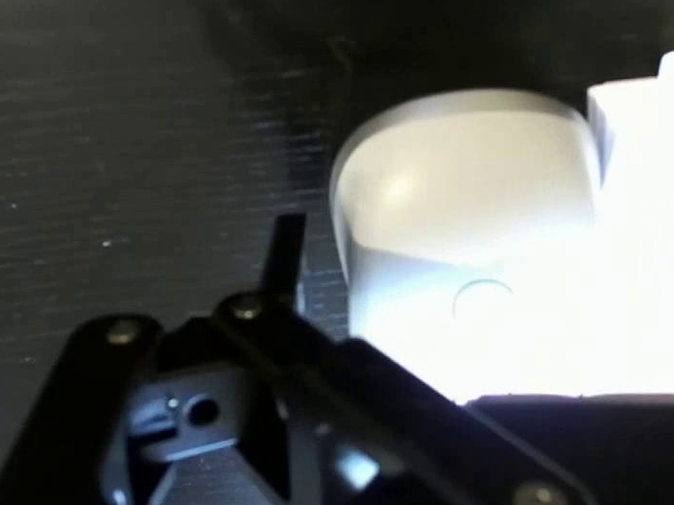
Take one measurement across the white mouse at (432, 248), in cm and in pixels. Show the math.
Actual span: about 5.4 cm
Endpoints: (341, 259), (594, 229)
Span in pixels = sqrt((594 - 341)^2 + (259 - 229)^2) = 255 px
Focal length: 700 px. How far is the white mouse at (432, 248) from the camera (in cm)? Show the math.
Distance = focal length * actual span / span in pixels = 700 * 5.4 / 255 = 14.8 cm
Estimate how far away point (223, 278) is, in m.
0.18
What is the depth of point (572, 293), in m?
0.14
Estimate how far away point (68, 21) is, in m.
0.16
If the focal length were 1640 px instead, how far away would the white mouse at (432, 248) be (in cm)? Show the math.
Distance = focal length * actual span / span in pixels = 1640 * 5.4 / 255 = 34.7 cm
